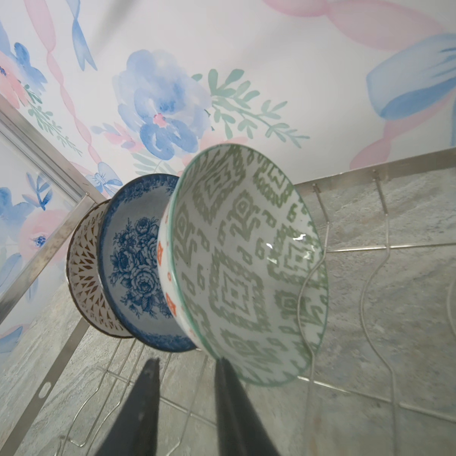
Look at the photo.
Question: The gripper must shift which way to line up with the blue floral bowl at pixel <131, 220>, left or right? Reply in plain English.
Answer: Relative to the gripper, the blue floral bowl at pixel <131, 220> is on the left.

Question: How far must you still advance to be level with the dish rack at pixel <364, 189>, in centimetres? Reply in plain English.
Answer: Measured along the approach axis, the fingertips are short of the dish rack at pixel <364, 189> by 17.6 centimetres.

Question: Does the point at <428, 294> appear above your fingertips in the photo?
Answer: Yes.

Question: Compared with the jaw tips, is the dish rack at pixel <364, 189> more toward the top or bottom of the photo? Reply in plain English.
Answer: The dish rack at pixel <364, 189> is closer to the top edge than the jaw tips.

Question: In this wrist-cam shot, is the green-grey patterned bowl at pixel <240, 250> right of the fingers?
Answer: Yes.

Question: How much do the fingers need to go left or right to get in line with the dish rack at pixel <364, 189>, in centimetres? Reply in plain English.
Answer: Measured left/right from the fingertips, the dish rack at pixel <364, 189> sits 16.7 centimetres right.

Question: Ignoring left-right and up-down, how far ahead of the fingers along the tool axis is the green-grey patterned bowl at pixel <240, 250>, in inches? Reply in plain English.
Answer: In the gripper's forward direction, the gap from the tips to the green-grey patterned bowl at pixel <240, 250> measures 3.4 inches.

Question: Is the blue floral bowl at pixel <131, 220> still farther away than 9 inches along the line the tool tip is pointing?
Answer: No.

